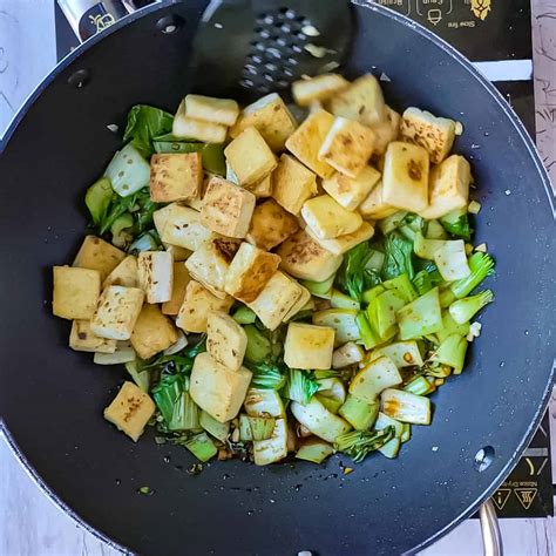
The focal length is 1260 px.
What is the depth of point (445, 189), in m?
0.66
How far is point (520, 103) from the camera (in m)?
0.72
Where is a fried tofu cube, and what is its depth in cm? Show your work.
Pixel: (406, 176)
Endpoints: (404, 143), (409, 210)
Apparent span = √((409 - 404)² + (210 - 143)²) = 67 px
Real span ≈ 3.5 cm
Distance from the camera = focal length × real span / apparent span = 1260 × 3.5 / 67 = 65.8 cm
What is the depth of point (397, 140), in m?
0.67
